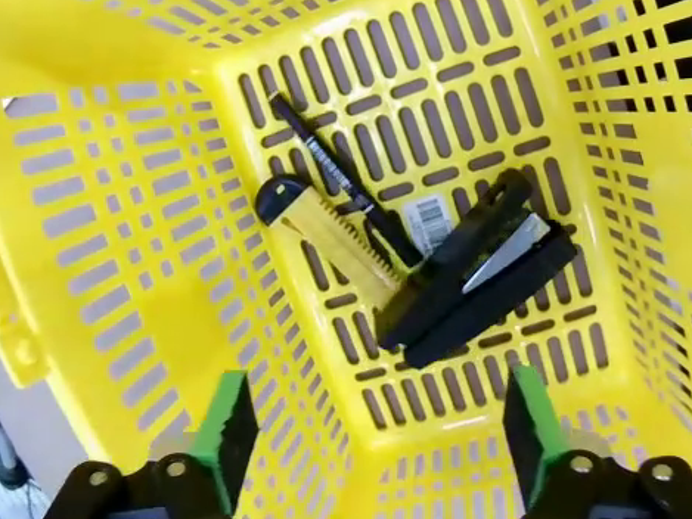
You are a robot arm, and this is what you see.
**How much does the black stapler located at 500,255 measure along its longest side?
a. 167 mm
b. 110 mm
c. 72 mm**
b. 110 mm

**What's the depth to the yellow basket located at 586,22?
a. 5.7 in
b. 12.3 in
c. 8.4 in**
c. 8.4 in

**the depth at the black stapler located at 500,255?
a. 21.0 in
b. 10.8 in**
b. 10.8 in

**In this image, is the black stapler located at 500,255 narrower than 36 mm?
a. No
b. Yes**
a. No

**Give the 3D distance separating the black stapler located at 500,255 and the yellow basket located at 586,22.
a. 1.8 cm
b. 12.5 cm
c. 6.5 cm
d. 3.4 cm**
b. 12.5 cm

